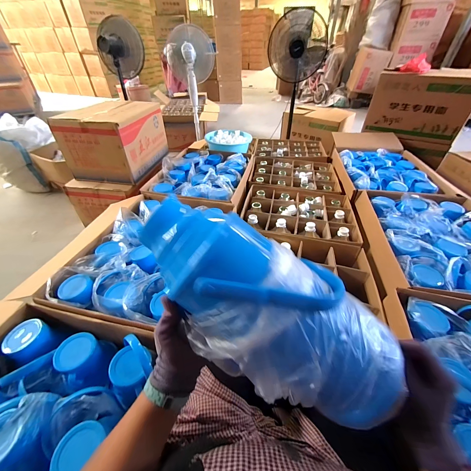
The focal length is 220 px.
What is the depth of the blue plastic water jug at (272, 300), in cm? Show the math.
Opposite edges: (141, 228), (401, 408)
Actual size ~ 42.7 cm
Size in the image = sqrt((401 - 141)**2 + (408 - 228)**2) = 316 px
Depth = focal length * actual size / size in the image = 220 * 42.7 / 316 = 29.7 cm
